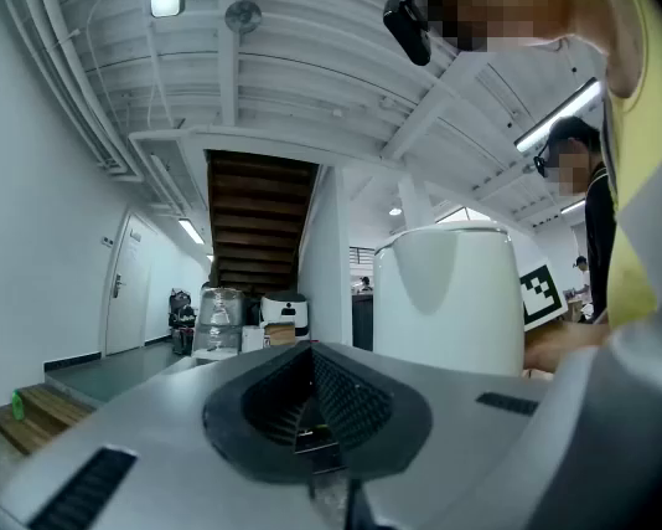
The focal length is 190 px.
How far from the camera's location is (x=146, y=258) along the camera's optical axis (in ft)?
7.971

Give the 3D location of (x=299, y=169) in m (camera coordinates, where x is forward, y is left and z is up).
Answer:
(2.027, 0.362, 1.136)

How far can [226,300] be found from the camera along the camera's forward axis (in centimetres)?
197.5

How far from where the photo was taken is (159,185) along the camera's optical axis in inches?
67.92

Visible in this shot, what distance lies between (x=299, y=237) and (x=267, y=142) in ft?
4.704

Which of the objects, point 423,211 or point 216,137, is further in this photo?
point 423,211

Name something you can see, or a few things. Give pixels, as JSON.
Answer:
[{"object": "kettle", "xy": [453, 302]}]

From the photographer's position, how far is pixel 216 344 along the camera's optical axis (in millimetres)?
1797

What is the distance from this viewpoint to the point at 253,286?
3.127 metres

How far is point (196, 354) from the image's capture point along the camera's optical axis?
1.425m

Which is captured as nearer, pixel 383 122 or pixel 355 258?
pixel 383 122

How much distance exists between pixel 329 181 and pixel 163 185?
2233 millimetres

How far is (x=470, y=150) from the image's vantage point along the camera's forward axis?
6.282 feet

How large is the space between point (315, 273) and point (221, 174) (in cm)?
174.0

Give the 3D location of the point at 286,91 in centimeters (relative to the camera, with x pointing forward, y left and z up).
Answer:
(123.4, 35.7, 154.5)

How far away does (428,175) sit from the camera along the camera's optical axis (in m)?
2.201

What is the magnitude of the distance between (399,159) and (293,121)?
1.338m

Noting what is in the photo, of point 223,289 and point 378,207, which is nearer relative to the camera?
point 223,289
